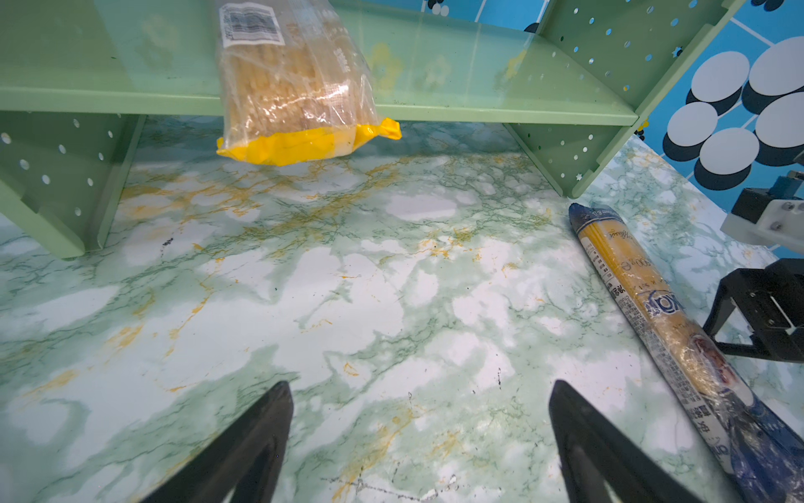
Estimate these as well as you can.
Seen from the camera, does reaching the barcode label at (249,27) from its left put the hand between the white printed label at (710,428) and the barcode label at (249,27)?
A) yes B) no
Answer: B) no
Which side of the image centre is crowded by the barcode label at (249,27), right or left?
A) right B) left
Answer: B) left
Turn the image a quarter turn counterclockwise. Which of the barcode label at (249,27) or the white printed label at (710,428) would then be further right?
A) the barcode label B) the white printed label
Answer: B) the white printed label
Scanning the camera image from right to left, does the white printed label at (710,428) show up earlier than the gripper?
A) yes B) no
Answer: A) yes
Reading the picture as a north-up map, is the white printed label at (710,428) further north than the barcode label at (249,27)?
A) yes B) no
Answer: B) no
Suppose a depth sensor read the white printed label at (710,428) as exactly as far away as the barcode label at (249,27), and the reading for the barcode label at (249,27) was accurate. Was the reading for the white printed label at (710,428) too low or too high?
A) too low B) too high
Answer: A) too low
